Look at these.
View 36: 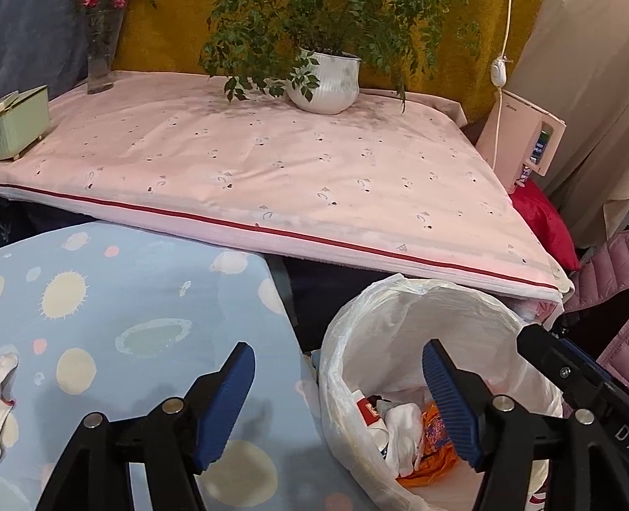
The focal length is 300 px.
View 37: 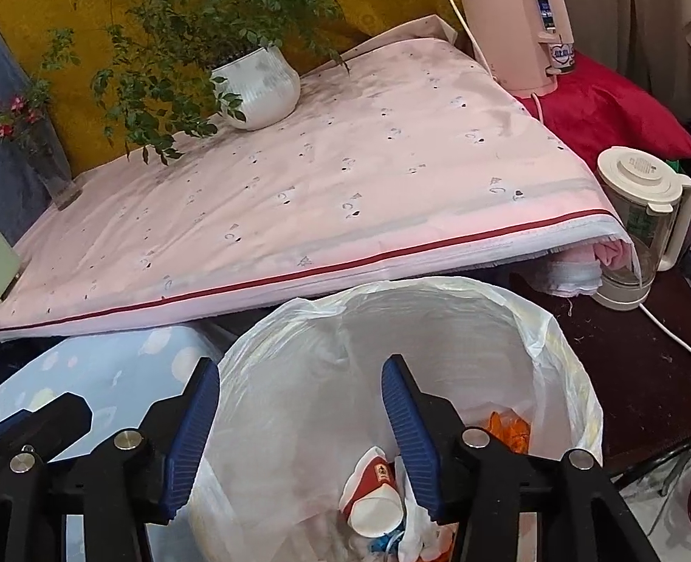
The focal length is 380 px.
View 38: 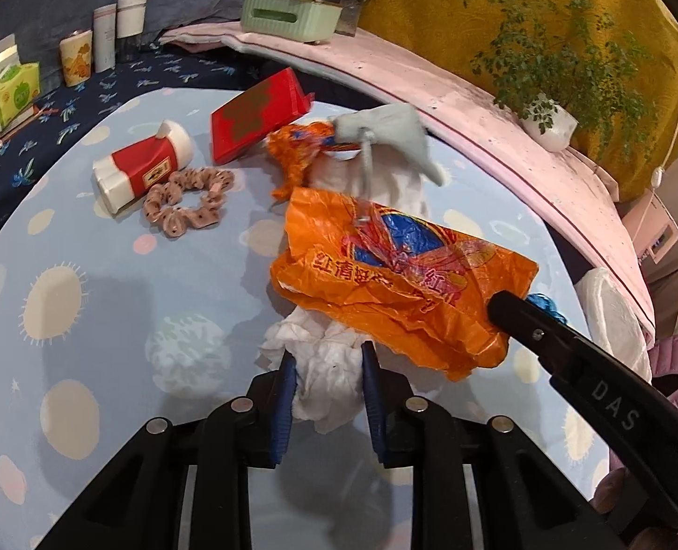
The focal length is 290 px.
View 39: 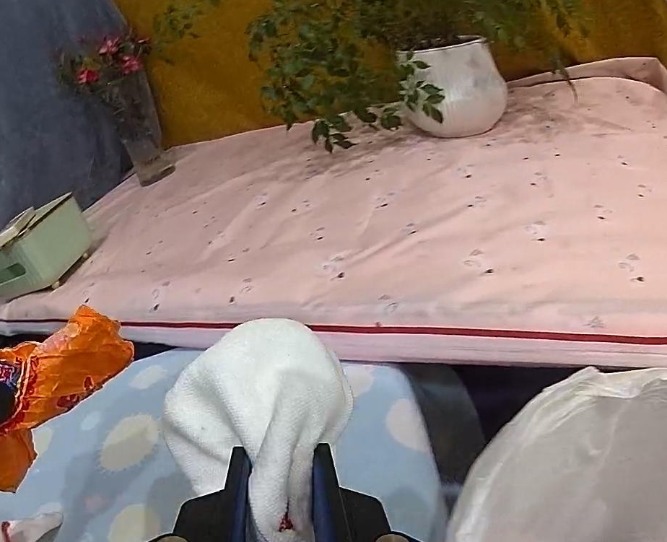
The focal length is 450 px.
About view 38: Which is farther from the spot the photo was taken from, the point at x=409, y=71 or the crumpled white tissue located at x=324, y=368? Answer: The point at x=409, y=71.
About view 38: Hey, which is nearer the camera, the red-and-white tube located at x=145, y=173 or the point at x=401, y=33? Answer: The red-and-white tube located at x=145, y=173 is closest.
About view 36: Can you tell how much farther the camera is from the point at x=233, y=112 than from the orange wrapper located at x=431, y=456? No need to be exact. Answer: Depth difference is 9 inches.
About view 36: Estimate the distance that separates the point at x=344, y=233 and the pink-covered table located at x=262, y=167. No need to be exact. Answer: Best guess: 6 inches.
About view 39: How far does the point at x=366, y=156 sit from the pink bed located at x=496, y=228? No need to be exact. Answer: Around 12 inches.
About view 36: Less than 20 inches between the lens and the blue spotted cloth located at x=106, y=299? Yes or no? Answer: Yes
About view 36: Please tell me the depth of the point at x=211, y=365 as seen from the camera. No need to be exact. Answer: The depth is 9 inches.
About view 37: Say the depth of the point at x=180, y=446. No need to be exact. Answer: Roughly 3 inches.
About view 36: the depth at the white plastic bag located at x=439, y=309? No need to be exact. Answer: Around 13 inches.
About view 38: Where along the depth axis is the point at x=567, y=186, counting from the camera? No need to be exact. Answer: Depth: 18 inches.
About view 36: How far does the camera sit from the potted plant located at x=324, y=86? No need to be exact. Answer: Close to 21 inches.
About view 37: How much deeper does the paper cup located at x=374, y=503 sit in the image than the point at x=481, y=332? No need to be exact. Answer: Looks like 2 inches.
